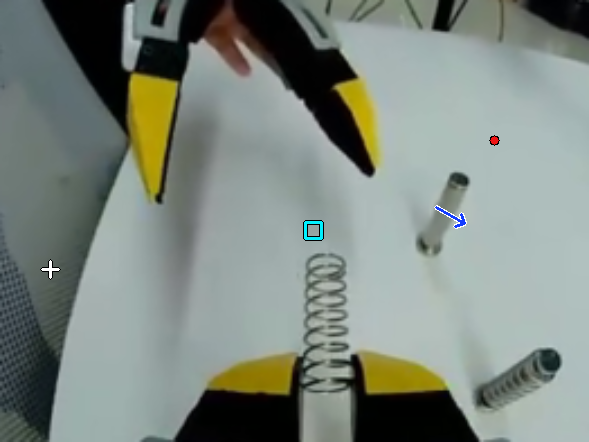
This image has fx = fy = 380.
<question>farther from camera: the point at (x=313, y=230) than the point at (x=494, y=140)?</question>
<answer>No.</answer>
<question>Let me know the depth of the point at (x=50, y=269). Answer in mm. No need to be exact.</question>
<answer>202 mm.</answer>
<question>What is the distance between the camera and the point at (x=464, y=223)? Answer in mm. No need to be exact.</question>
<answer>238 mm.</answer>
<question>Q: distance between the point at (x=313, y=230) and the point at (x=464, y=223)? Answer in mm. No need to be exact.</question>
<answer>104 mm.</answer>
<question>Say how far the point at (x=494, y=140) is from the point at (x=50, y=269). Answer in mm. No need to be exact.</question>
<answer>373 mm.</answer>
